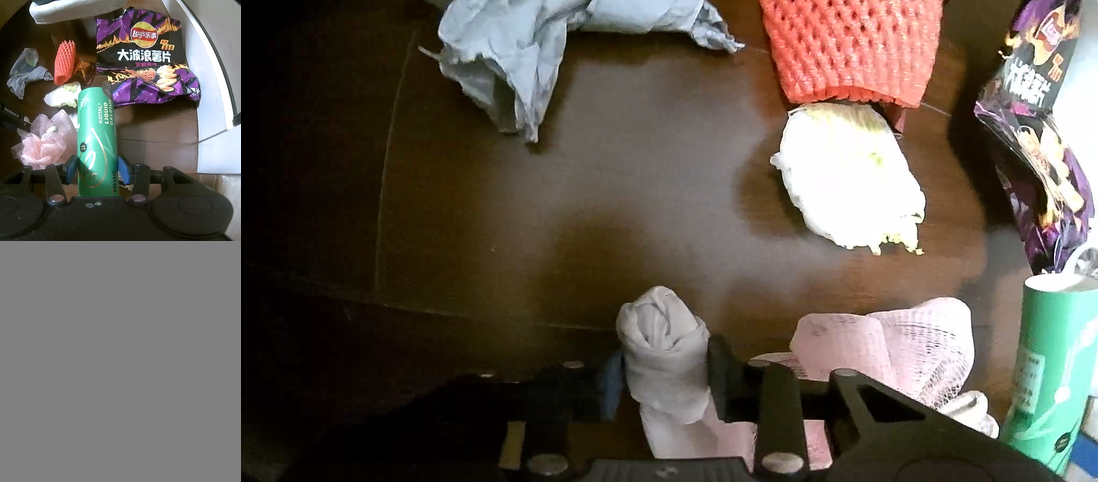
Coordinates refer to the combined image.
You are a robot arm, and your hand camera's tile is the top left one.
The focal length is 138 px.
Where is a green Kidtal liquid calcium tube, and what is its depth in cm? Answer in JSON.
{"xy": [96, 140], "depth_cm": 12.9}
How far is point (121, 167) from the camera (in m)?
0.113
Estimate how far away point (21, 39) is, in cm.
40.4
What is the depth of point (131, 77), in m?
0.224
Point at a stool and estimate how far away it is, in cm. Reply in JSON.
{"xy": [71, 9], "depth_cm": 19.1}
